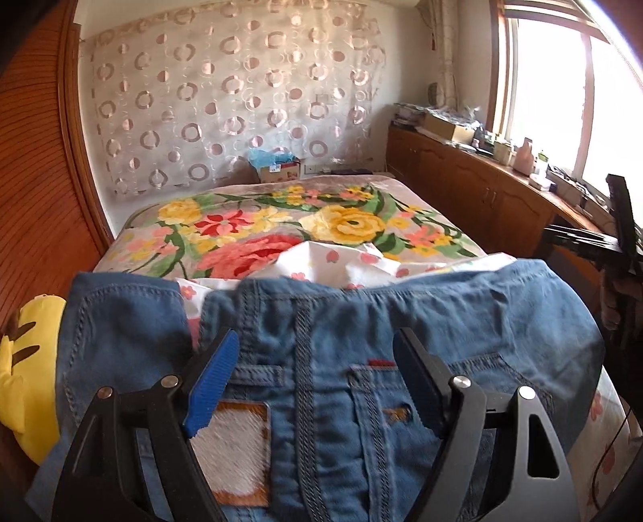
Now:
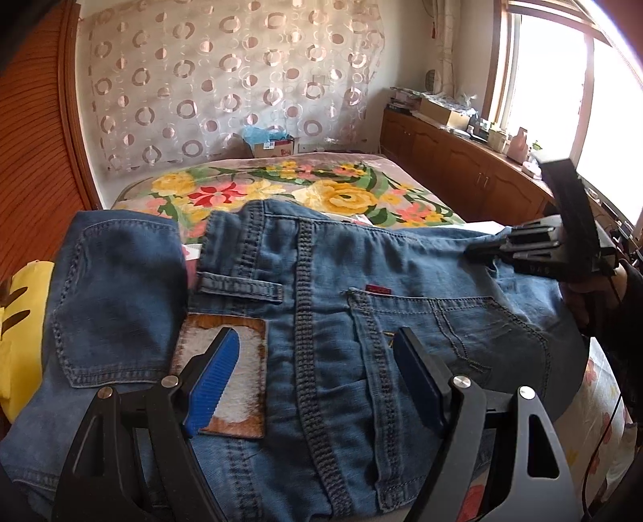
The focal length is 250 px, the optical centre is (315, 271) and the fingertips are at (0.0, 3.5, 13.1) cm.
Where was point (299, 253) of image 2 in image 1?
[298, 334]
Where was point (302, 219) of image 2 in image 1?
[299, 297]
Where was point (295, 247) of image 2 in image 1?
[294, 328]
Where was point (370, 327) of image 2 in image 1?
[370, 407]
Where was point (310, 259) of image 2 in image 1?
[309, 339]
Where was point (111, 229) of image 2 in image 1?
[112, 295]
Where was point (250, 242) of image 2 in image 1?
[247, 329]
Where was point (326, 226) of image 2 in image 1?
[326, 301]
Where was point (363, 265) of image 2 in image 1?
[367, 334]
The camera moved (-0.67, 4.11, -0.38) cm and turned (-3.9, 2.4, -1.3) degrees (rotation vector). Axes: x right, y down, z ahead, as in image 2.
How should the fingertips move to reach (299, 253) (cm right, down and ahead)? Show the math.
In image 1: (298, 334)
Lens distortion: small
Without the rotation = (298, 334) rotated by (3.9, -2.4, 1.3) degrees = (287, 316)
Shift in y = 316 - 253 = 63 px
Pixels from centre = 316 - 271 = 45 px
Depth = (focal length * move down - pixels from centre * move ahead) / shift = (250 * 4.11 - 45 * (-0.38)) / 63 = (1027.5 - (-17.1)) / 63 = 1044.6 / 63 = 16.6 cm
Right of the camera = (x - centre x) * depth / focal length = (299 - 315) * 16.6 / 250 = -1.1 cm
Down from the camera = (y - centre y) * depth / focal length = (253 - 271) * 16.6 / 250 = -1.2 cm
Offset = (right, down, depth) - fingertips = (-1.1, -1.2, 16.6) - (0.0, 3.5, 13.1) = (-1.1, -4.7, 3.5) cm
If I closed now, would that point be between the fingertips? no
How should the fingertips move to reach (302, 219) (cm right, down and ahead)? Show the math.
In image 1: (299, 297)
Lens distortion: small
Without the rotation = (299, 297) rotated by (3.9, -2.4, 1.3) degrees = (288, 279)
Shift in y = 279 - 219 = 60 px
Pixels from centre = 279 - 271 = 8 px
Depth = (focal length * move down - pixels from centre * move ahead) / shift = (250 * 4.11 - 8 * (-0.38)) / 60 = (1027.5 - (-3.04)) / 60 = 1030.54 / 60 = 17.2 cm
Right of the camera = (x - centre x) * depth / focal length = (302 - 315) * 17.2 / 250 = -0.9 cm
Down from the camera = (y - centre y) * depth / focal length = (219 - 271) * 17.2 / 250 = -3.6 cm
Offset = (right, down, depth) - fingertips = (-0.9, -3.6, 17.2) - (0.0, 3.5, 13.1) = (-0.9, -7.1, 4.1) cm
If I closed now, would that point be between the fingertips? no
